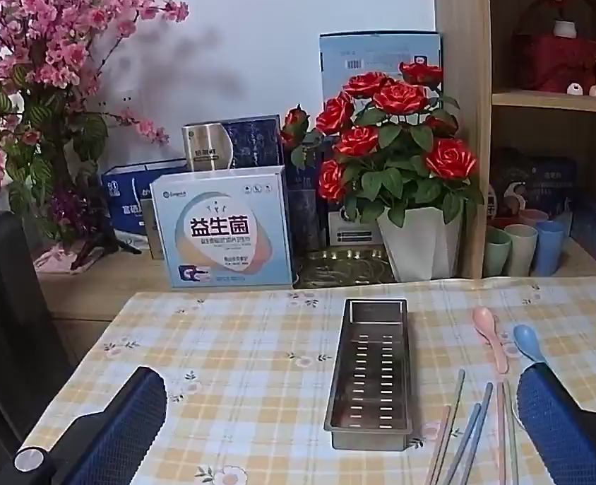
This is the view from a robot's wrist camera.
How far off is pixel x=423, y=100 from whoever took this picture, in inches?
Approximately 22.9 inches.
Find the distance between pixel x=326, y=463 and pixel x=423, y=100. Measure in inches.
Around 19.5 inches.
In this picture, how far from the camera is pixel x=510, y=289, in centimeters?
Roughly 72.2 centimeters.
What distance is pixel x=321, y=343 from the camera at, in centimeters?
Maybe 65.8 centimeters.
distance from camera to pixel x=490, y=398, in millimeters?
The depth is 495 millimeters.
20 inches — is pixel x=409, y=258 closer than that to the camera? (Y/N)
N.
